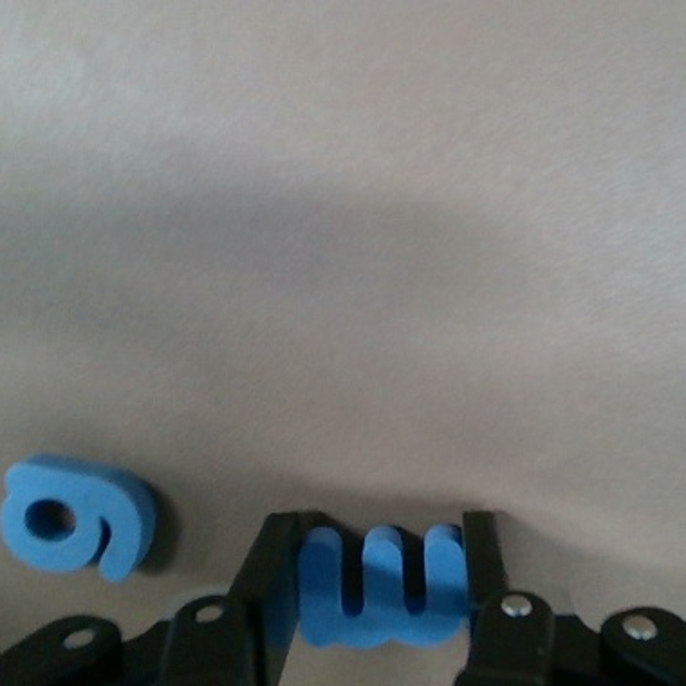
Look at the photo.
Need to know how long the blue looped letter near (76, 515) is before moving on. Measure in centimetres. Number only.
3.4
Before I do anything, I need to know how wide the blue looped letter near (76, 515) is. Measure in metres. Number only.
0.024
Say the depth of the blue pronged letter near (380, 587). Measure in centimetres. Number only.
14.5
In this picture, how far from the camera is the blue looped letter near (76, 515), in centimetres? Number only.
15.3
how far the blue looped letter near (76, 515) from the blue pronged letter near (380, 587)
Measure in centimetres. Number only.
6.9
